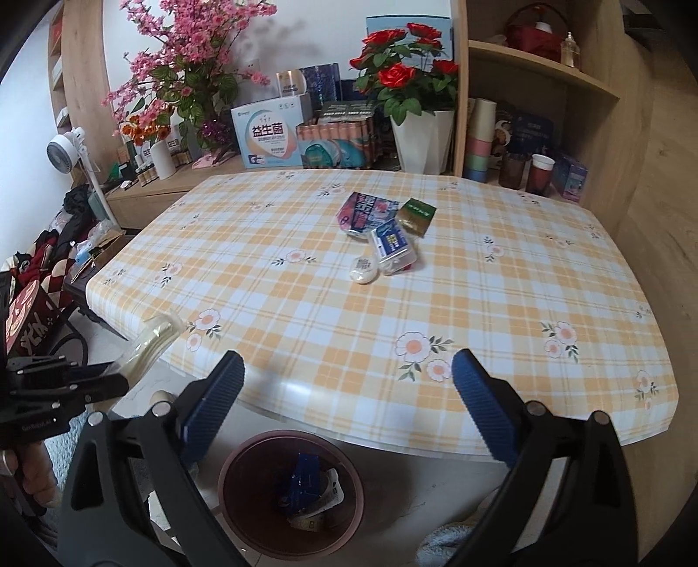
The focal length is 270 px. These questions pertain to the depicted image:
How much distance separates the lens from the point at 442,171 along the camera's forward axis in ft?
2.176

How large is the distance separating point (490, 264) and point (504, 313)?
97 mm

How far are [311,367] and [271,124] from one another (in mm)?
770

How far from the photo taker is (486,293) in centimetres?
32.8

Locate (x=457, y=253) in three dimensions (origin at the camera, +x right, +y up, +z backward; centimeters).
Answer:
(16.7, 4.1, -38.9)

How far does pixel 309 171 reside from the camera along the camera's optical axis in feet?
2.247

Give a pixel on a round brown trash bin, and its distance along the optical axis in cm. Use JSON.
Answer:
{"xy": [291, 495], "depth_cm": 43.9}

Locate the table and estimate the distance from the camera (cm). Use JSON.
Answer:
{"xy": [393, 305], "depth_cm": 32.8}

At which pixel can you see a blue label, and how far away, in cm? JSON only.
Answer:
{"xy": [395, 247], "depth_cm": 35.0}

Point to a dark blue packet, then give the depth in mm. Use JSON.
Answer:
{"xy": [304, 478], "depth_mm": 463}

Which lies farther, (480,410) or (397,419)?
(397,419)

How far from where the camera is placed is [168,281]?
1.308ft

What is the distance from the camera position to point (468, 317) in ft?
0.993

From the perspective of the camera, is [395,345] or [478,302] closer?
[395,345]

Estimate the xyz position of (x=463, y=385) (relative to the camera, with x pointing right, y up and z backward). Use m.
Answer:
(0.048, -0.045, -0.100)

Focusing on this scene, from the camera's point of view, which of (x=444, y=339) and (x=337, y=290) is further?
(x=337, y=290)

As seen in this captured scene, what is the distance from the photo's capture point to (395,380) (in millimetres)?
256

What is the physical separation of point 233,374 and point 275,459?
53.6cm

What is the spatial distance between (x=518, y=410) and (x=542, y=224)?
1.754ft

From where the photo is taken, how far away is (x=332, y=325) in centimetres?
31.4

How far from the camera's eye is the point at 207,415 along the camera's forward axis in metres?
0.076
